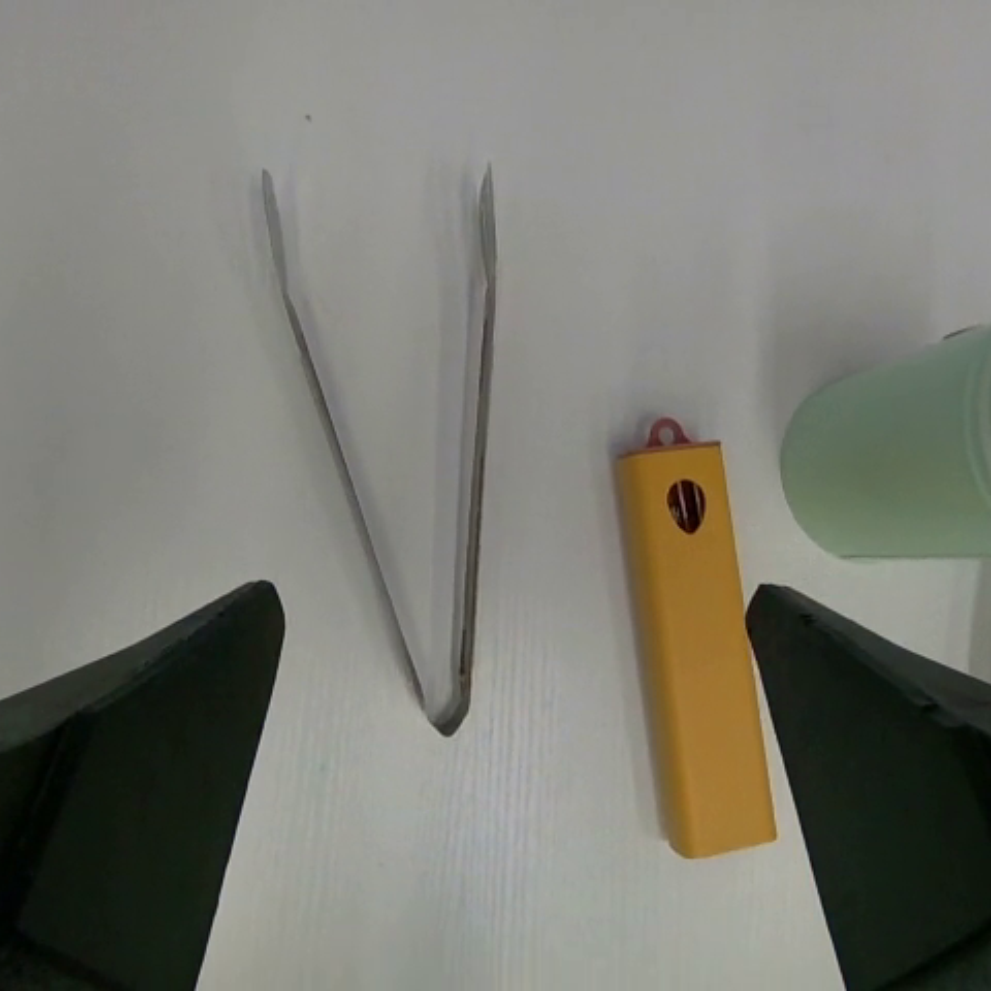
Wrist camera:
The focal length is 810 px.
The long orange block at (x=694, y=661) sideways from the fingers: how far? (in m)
Right: 0.080 m.
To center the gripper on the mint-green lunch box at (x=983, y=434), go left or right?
Right.
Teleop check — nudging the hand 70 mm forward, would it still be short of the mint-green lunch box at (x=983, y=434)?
Yes.
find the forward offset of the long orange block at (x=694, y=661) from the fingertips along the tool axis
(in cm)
11.4 cm.
